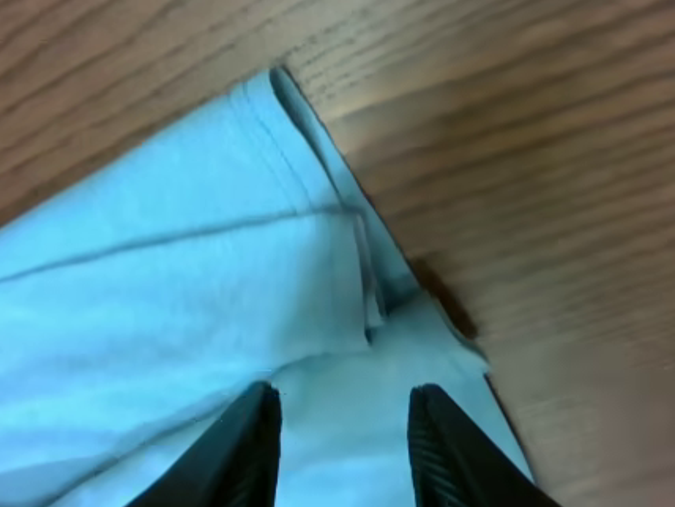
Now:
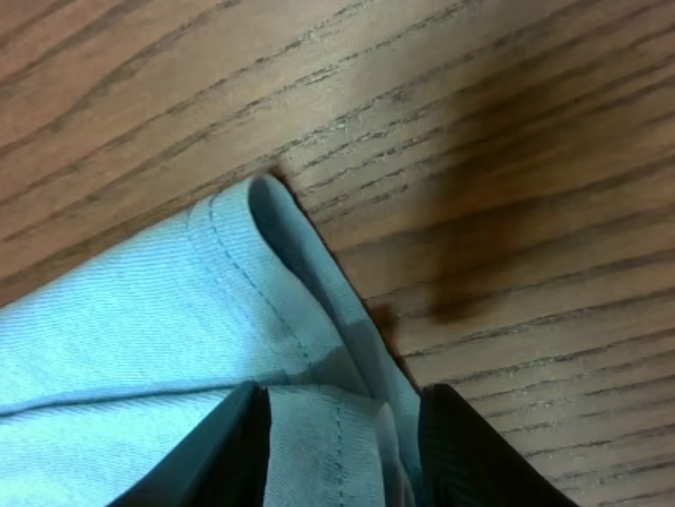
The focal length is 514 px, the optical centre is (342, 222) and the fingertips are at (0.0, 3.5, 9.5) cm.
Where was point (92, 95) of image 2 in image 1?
[155, 18]
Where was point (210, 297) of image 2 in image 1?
[244, 151]
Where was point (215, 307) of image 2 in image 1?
[247, 158]
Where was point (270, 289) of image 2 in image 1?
[284, 144]
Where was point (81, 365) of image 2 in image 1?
[147, 217]
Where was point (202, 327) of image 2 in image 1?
[236, 178]
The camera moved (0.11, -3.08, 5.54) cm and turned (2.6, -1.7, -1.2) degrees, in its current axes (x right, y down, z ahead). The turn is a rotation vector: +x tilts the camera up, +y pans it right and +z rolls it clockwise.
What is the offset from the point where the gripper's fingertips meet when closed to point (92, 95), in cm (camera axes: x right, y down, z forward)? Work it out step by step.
Same point in image 1: (155, 18)
Lens distortion: small
Without the rotation = (155, 18) rotated by (-2.6, 1.7, 1.2) degrees = (179, 43)
Parallax in x = 179 - 92 = 87 px
Pixels from centre = 179 - 342 = -163 px
Depth = (focal length · move right - pixels from centre · move ahead) / parallax = (514 · 0.11 - (-163) · 5.54) / 87 = (56.54 - (-903.02)) / 87 = 959.56 / 87 = 11.0 cm
Right of the camera = (x - centre x) · depth / focal length = (92 - 342) · 11.0 / 514 = -5.4 cm
Down from the camera = (y - centre y) · depth / focal length = (95 - 222) · 11.0 / 514 = -2.7 cm
Offset = (right, down, depth) - fingertips = (-5.4, -2.7, 11.0) - (0.0, 3.5, 9.5) = (-5.4, -6.2, 1.5) cm
Between the fingers? no
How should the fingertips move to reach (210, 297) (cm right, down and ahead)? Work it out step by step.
Same point in image 1: (244, 151)
Lens distortion: small
Without the rotation = (244, 151) rotated by (-2.6, 1.7, 1.2) degrees = (261, 173)
Parallax in y = 173 - 297 = -124 px
Pixels from centre = 173 - 222 = -49 px
Depth = (focal length · move down - pixels from centre · move ahead) / parallax = (514 · (-3.08) - (-49) · 5.54) / (-124) = (-1583.12 - (-271.46)) / (-124) = -1311.66 / (-124) = 10.6 cm
Right of the camera = (x - centre x) · depth / focal length = (210 - 342) · 10.6 / 514 = -2.7 cm
Down from the camera = (y - centre y) · depth / focal length = (297 - 222) · 10.6 / 514 = 1.5 cm
Offset = (right, down, depth) - fingertips = (-2.7, 1.5, 10.6) - (0.0, 3.5, 9.5) = (-2.7, -2.0, 1.1) cm
Between the fingers? no
